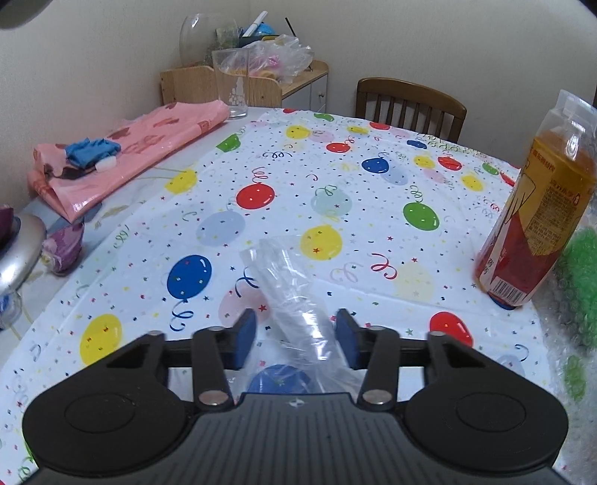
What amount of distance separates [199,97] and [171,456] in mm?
705

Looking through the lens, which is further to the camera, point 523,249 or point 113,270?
point 113,270

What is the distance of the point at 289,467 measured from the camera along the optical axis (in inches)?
1.52

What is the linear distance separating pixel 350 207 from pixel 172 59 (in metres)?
0.691

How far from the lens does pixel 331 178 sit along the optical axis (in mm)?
334

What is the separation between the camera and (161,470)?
33 millimetres

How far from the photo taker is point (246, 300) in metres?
0.201

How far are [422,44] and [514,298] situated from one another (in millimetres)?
1064

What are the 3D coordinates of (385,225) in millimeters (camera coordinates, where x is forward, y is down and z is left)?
(271, -23, -90)

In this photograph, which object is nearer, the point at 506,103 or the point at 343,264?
the point at 343,264

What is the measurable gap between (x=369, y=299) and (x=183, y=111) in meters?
0.494

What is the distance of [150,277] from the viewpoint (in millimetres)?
212

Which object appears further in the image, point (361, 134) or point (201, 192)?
point (361, 134)

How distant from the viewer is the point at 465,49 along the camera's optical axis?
72.6 centimetres

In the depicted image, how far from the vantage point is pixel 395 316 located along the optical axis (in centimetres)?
19.3

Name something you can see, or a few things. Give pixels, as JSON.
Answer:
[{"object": "clear bag", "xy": [294, 309]}]

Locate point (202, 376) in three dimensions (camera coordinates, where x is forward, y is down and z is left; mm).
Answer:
(69, 35, 26)

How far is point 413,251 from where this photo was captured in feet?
0.801
